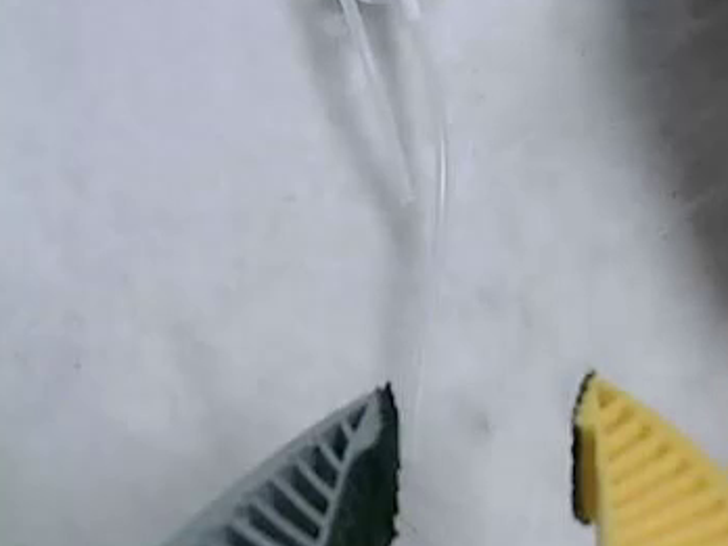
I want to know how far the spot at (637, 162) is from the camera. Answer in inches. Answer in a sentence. I'd estimate 7.2 inches.
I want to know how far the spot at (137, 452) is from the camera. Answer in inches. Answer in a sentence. I'd estimate 7.3 inches.
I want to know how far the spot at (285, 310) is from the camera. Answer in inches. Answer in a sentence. I'd estimate 7.4 inches.
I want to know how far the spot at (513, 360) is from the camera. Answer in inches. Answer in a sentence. I'd estimate 6.9 inches.
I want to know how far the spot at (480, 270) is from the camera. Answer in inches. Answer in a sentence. I'd estimate 7.2 inches.
